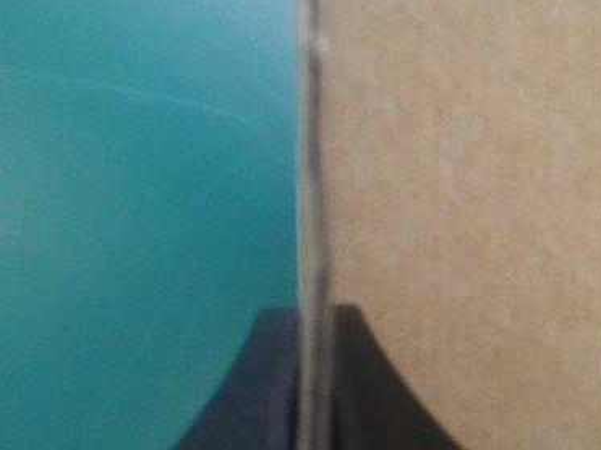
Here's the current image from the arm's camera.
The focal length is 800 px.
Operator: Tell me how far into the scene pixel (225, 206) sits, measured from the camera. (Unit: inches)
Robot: 11.1 in, roughly.
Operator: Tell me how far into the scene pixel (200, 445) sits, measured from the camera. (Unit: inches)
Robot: 3.2 in, roughly.
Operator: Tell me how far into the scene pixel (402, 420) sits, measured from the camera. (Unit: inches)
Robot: 3.4 in, roughly.
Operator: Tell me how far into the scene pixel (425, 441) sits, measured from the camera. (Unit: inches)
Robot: 3.2 in, roughly.
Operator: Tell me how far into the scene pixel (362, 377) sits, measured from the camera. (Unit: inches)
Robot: 3.7 in, roughly.
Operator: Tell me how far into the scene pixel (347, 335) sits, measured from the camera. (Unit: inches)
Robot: 4.1 in, roughly.
